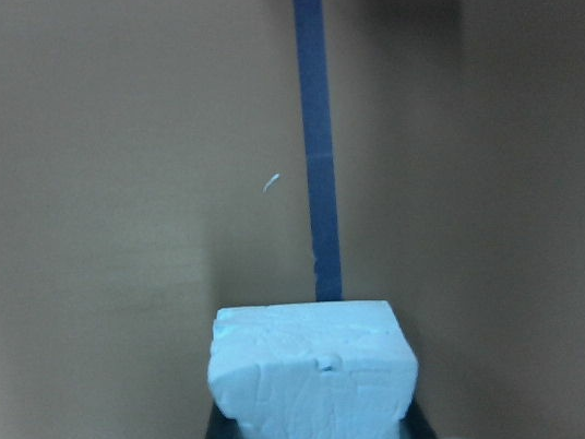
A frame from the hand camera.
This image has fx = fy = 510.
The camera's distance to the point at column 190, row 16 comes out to 19.0 cm.
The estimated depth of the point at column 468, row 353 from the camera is 20.5 cm.
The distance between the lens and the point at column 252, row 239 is 19.9 cm.
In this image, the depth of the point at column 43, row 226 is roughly 19.6 cm.
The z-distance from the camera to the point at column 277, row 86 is 19.4 cm.
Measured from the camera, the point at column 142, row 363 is 20.2 cm away.
